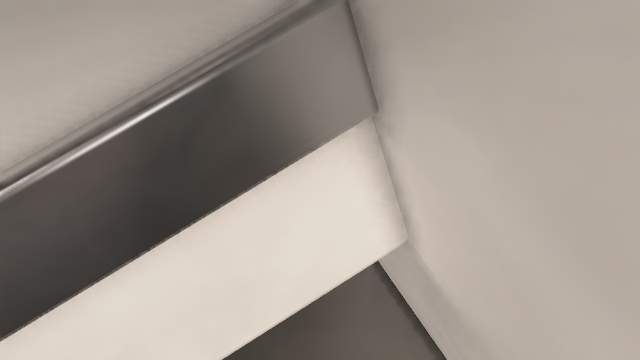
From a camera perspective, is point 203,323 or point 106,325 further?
point 203,323

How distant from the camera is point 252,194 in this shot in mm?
264

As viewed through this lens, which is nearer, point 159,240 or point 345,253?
point 159,240

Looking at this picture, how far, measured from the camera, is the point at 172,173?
0.202 metres

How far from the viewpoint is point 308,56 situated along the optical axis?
0.635 feet

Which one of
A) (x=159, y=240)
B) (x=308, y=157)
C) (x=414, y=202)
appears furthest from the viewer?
(x=414, y=202)

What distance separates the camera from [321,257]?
0.356 meters

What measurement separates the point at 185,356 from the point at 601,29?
44.9cm

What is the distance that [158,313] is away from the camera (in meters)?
0.302

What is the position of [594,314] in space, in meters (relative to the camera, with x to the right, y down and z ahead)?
(0.126, 0.062, 0.137)

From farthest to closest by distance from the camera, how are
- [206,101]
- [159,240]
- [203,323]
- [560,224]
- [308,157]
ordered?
[203,323] > [308,157] > [159,240] > [206,101] > [560,224]

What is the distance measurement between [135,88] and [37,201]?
0.294ft

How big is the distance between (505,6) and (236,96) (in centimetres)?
14.8

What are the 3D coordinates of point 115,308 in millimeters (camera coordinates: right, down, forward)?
(-190, 120, 276)

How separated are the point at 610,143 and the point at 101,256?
0.935 feet

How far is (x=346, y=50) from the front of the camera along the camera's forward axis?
20.1 centimetres

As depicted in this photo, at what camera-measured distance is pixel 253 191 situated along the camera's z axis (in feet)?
0.860

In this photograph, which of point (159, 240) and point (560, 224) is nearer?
point (560, 224)

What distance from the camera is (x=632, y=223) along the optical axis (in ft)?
0.309

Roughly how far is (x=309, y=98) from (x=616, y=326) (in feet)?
0.654

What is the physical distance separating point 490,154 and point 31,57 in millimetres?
240

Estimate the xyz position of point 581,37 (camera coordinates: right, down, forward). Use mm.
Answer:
(69, -37, 78)

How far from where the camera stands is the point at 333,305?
114.2 centimetres
